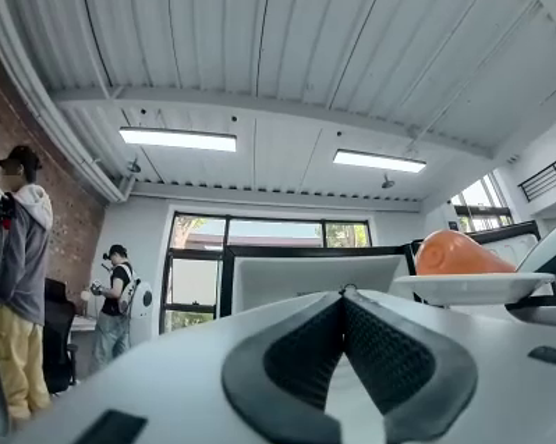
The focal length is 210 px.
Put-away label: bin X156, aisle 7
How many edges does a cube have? A cube has twelve edges.
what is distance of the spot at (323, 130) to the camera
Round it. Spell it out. Seven feet.
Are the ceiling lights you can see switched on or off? The ceiling lights are switched on.
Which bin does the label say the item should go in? The label says it should go in bin X156.
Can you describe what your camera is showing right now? I see a gripper's dark fingers in front of a white surface, with a shiny orange object on a white dish to the right, and two people standing on the left of a bright room with windows.
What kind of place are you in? An indoor workspace with a white metal ceiling
